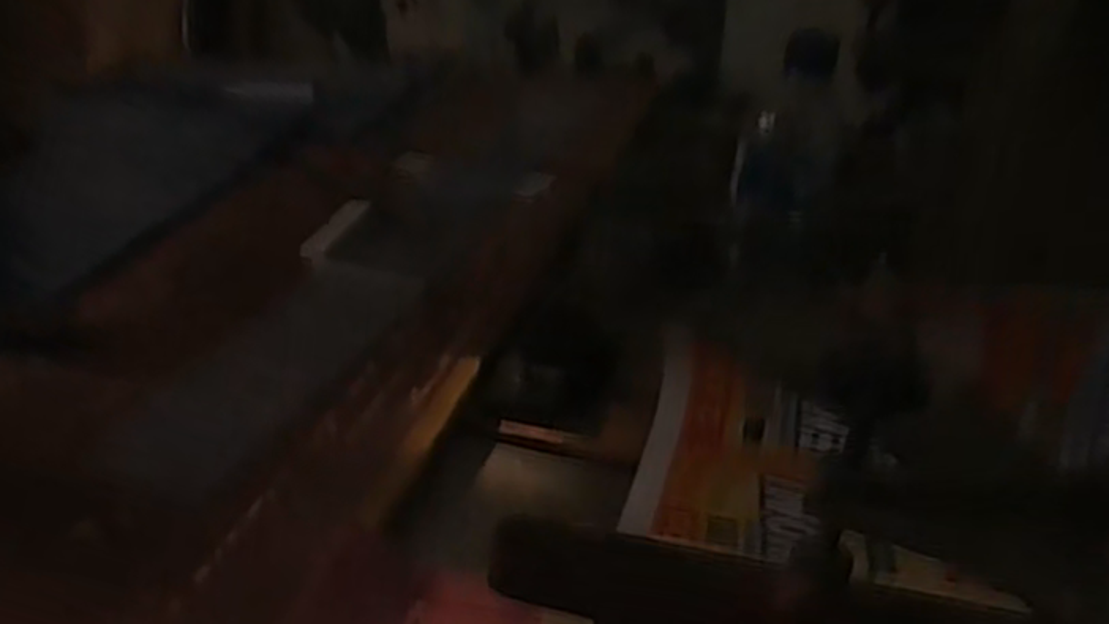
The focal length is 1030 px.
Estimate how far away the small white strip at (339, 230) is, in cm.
91.8
